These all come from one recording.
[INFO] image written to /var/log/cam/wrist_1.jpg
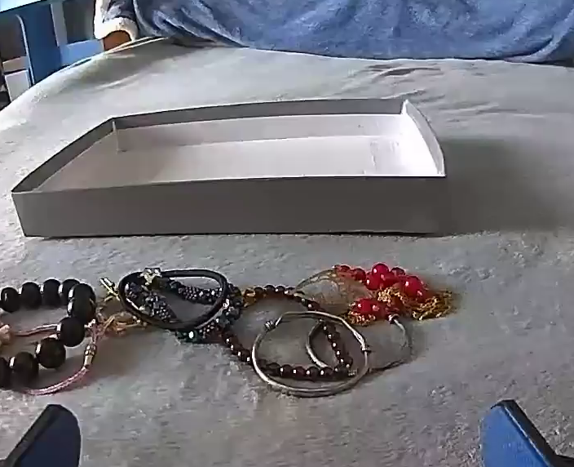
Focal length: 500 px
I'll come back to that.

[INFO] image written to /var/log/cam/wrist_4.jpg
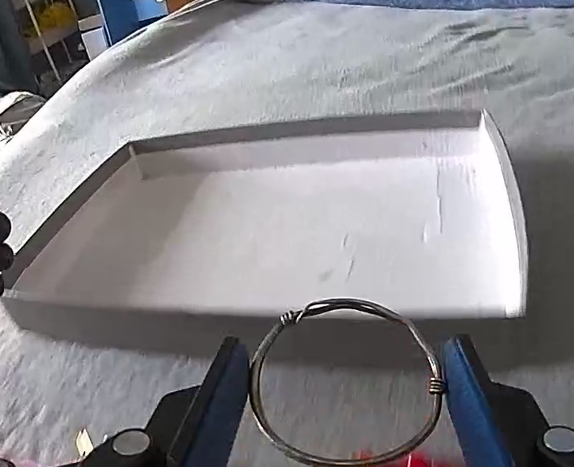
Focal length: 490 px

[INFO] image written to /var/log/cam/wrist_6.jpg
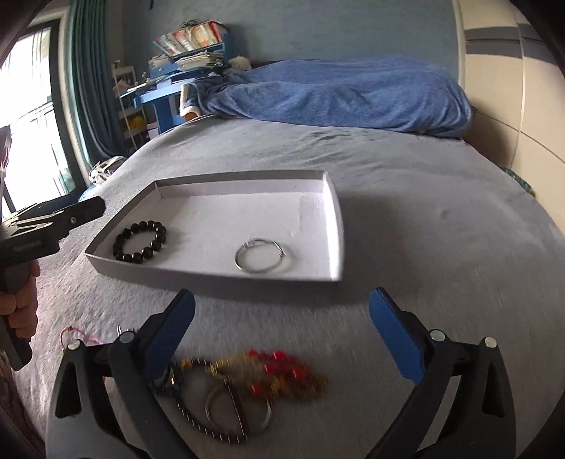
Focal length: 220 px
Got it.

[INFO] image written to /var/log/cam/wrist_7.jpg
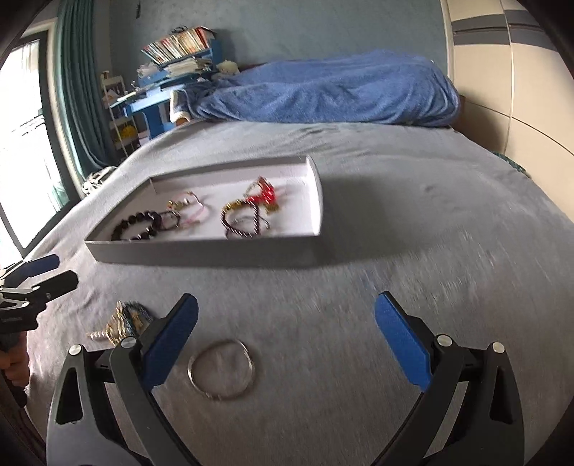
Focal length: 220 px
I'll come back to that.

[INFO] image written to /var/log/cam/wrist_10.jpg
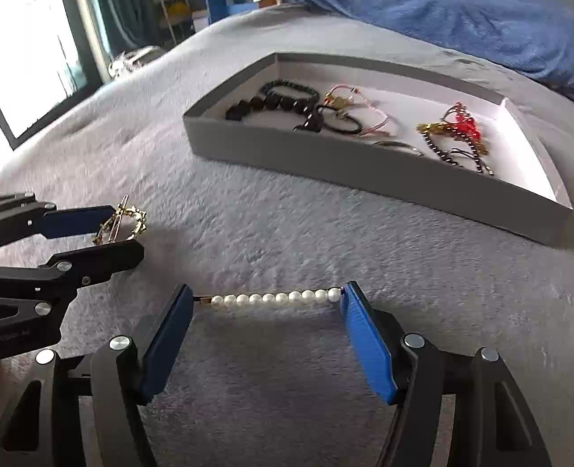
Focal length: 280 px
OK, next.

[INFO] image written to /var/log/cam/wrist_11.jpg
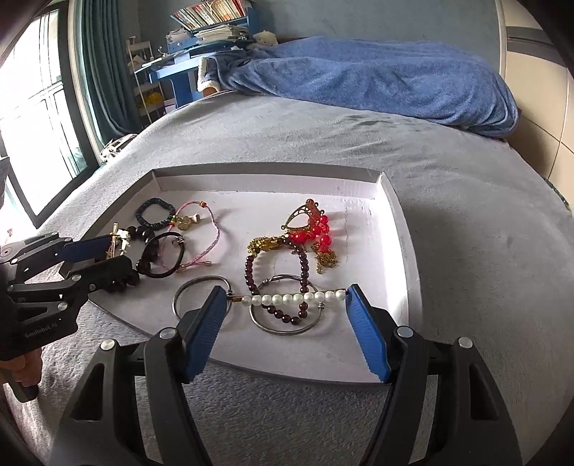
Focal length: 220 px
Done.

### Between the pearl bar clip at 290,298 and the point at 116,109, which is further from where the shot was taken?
the point at 116,109

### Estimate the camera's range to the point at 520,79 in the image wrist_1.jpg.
about 29.2in

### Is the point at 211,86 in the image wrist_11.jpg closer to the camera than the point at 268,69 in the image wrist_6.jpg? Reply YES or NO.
YES

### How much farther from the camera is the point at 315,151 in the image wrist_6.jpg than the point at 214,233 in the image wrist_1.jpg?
6.6in

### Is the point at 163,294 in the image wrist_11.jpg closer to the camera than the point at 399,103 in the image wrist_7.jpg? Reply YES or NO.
YES

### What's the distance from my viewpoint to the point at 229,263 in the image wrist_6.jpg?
about 8.6in

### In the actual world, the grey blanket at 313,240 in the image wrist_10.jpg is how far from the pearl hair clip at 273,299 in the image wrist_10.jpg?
about 1.7in

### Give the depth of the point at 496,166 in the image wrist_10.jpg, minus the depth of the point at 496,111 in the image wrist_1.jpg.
-14.6in

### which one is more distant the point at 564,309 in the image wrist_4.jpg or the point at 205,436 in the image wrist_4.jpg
the point at 564,309 in the image wrist_4.jpg

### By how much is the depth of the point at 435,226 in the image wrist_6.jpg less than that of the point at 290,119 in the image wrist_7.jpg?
24.2in

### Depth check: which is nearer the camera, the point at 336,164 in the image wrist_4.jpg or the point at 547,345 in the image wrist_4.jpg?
the point at 547,345 in the image wrist_4.jpg

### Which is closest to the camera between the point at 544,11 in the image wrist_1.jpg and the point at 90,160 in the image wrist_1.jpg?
the point at 90,160 in the image wrist_1.jpg

